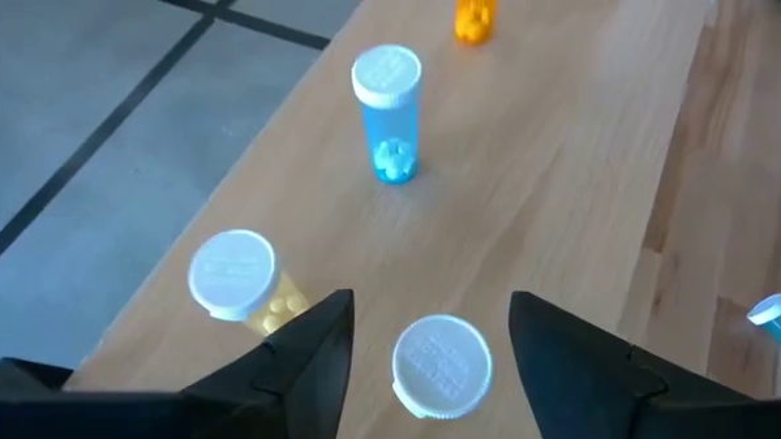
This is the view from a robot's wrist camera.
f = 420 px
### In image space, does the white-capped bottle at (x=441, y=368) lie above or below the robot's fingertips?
Below

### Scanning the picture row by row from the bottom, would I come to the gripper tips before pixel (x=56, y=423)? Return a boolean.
False

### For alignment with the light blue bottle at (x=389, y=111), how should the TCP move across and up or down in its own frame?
Left by 1.5 cm / up by 4.6 cm

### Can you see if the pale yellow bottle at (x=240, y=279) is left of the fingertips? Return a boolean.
True

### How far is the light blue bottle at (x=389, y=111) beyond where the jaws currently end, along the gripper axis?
7.5 cm

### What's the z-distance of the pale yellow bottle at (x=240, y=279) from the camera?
12.6 cm

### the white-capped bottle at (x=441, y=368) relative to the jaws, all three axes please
Right by 0.0 cm / down by 1.5 cm / back by 0.3 cm

